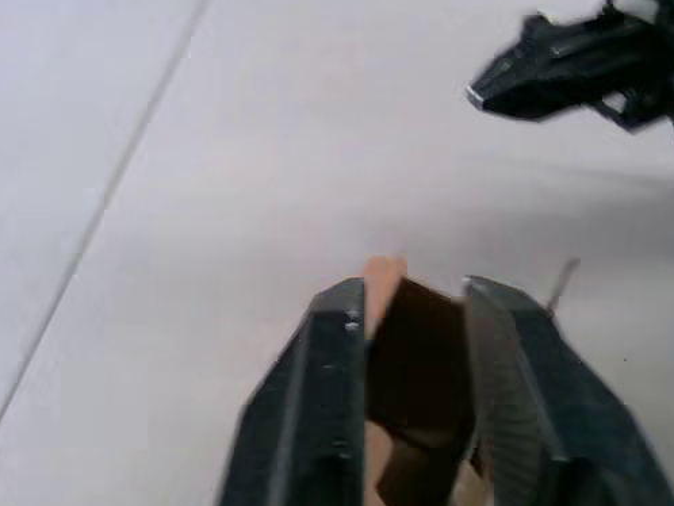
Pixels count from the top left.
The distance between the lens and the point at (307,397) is 0.065 m.
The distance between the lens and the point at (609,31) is 0.200 m.
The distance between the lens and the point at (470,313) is 0.091 m.
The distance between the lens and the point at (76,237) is 0.270 m.
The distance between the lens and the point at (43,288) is 0.252 m.
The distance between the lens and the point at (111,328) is 0.243 m.
